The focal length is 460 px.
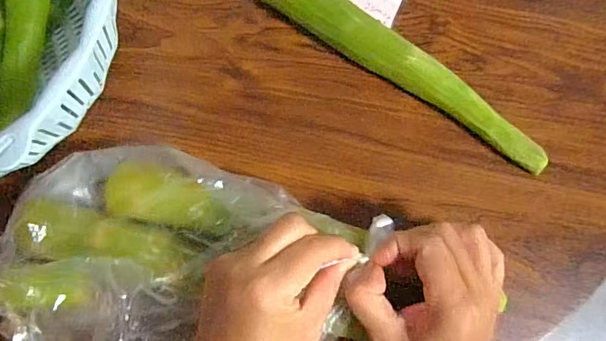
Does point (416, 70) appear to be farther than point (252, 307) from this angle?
Yes

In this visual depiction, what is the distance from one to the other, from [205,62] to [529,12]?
0.918 feet

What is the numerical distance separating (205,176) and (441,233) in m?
0.155

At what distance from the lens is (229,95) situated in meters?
0.375

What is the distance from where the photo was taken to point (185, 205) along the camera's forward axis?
1.001 feet

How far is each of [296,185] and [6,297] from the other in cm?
21.0

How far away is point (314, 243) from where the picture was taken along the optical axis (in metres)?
0.270

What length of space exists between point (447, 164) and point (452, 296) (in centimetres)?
12.8

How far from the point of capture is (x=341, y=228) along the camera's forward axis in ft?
1.034

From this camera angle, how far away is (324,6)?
35.4 centimetres

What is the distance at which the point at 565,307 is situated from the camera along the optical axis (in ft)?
1.130

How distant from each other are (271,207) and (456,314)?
0.125m

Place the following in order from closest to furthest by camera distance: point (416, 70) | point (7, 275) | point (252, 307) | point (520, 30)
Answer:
point (252, 307), point (7, 275), point (416, 70), point (520, 30)

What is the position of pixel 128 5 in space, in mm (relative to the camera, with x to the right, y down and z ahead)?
(-147, -138, 381)

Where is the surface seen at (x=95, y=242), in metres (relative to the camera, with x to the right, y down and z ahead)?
(-0.139, 0.048, 0.303)

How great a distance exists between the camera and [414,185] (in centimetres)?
35.9

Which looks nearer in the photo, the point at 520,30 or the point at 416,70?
the point at 416,70

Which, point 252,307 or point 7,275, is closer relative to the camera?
point 252,307

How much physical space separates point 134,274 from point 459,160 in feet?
0.822

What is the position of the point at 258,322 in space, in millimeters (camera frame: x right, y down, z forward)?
(-24, 81, 247)

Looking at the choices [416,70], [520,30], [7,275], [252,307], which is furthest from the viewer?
[520,30]

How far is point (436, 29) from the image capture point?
15.55 inches

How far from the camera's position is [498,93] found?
38.5 centimetres
